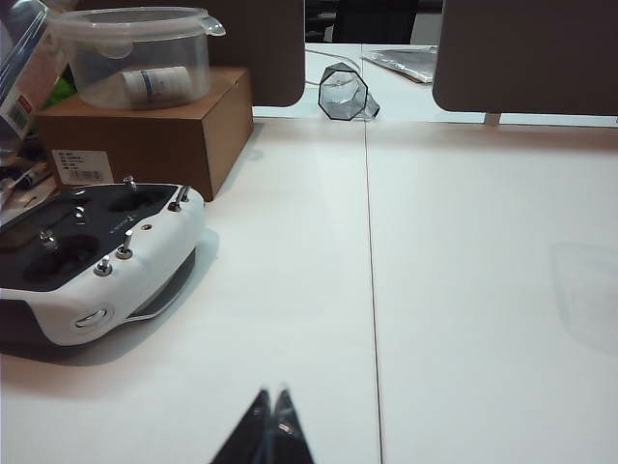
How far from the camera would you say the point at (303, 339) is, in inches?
12.1
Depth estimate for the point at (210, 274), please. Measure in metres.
0.366
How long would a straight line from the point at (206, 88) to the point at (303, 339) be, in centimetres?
31.9
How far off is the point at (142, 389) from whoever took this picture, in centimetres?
27.1
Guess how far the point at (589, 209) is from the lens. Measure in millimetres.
466
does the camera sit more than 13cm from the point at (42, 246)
Yes
